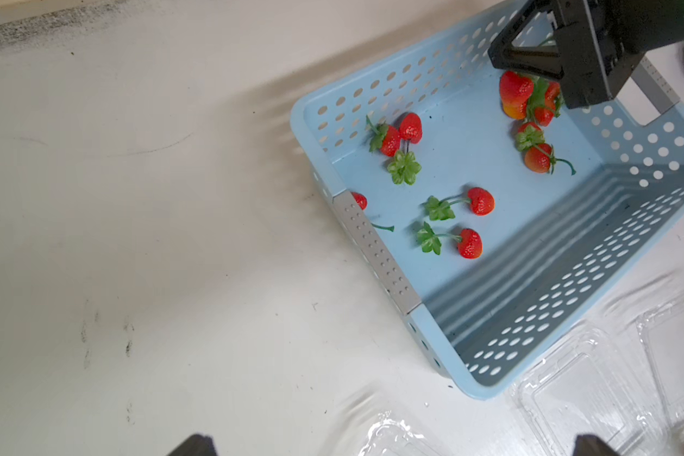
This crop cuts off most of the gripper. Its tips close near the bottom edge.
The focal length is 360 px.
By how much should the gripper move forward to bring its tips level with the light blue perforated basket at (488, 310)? 190 mm
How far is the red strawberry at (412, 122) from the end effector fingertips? 277 mm
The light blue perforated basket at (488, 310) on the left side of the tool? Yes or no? no
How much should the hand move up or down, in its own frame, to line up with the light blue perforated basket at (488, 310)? down by 97 mm
